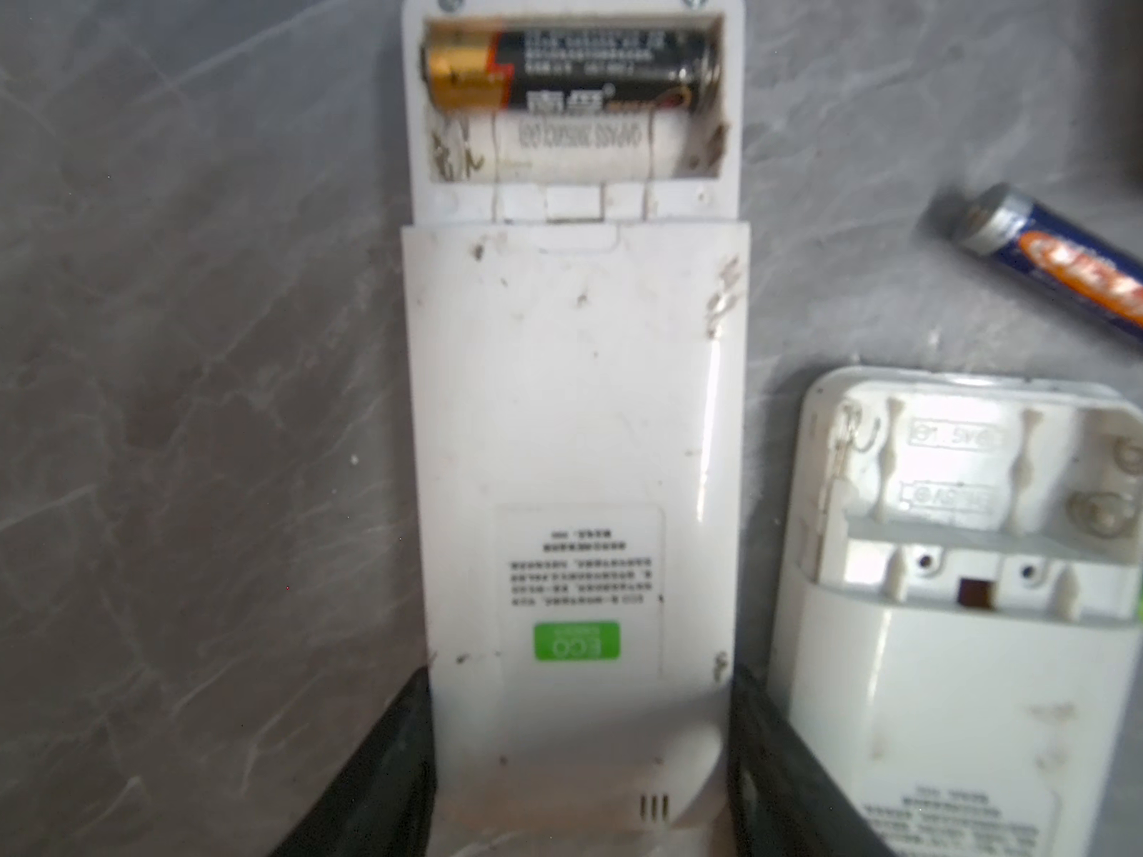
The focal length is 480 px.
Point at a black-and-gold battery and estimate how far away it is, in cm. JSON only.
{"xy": [539, 69], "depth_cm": 7.5}
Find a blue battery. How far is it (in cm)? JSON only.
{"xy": [1011, 230], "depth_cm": 7.7}
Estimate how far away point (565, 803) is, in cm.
8.6
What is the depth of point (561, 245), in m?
0.075
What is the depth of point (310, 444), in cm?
10.3
